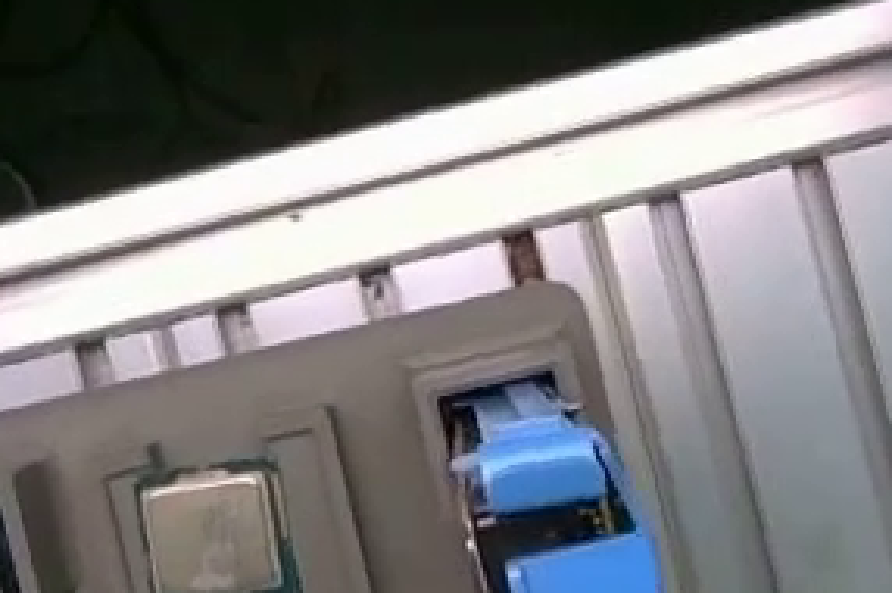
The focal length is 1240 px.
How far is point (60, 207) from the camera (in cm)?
33.2
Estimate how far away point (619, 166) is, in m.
0.330
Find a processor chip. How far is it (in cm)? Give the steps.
Pixel: (219, 553)
Endpoints: (146, 550), (282, 529)
Size in pixels = sqrt((282 - 146)^2 + (550 - 529)^2) = 138 px
Physical size ≈ 3.5 cm
Depth = focal length * physical size / size in pixels = 1240 * 3.5 / 138 = 31.4 cm
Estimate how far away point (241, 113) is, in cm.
116.0
